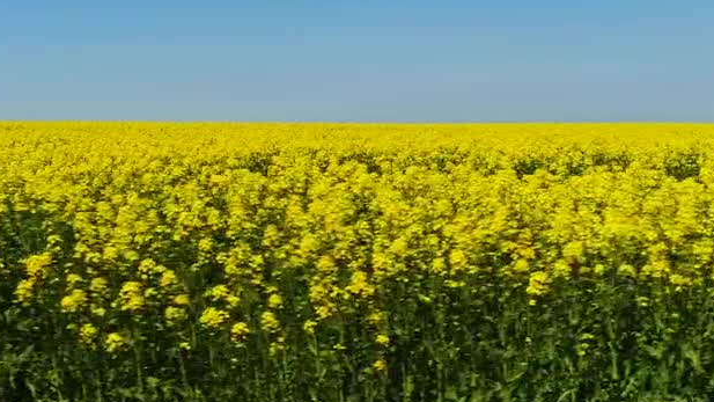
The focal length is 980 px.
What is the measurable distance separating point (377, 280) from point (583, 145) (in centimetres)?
1802

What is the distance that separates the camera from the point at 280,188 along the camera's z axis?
40.0ft

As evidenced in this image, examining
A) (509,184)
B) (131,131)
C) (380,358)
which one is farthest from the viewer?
(131,131)

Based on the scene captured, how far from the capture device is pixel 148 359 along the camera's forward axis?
577 centimetres

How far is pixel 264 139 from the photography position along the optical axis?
84.8 feet

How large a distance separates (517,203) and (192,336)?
4.20m

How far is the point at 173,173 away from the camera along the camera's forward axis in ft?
50.2

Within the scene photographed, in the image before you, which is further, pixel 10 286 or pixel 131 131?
pixel 131 131

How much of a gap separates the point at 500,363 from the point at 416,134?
81.8ft

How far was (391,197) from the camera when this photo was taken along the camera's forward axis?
9322 millimetres

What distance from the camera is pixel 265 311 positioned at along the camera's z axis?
595cm

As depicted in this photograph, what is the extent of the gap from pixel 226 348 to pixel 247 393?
0.33 m

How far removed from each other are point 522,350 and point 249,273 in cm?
197

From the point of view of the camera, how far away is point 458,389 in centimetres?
527

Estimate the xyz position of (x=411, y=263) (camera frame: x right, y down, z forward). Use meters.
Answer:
(0.36, 0.41, 6.40)

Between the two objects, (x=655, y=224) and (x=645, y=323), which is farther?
(x=655, y=224)

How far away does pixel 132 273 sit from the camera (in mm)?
6782

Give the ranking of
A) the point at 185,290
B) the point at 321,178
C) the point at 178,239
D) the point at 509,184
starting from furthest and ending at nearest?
the point at 321,178, the point at 509,184, the point at 178,239, the point at 185,290

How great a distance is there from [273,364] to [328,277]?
68 cm

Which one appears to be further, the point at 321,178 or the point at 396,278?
the point at 321,178

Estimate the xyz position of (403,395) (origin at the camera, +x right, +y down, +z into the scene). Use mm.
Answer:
(256, 1074, 5334)

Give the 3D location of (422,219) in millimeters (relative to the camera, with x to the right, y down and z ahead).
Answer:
(526, 151, 7783)

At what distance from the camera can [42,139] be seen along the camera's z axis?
25222mm
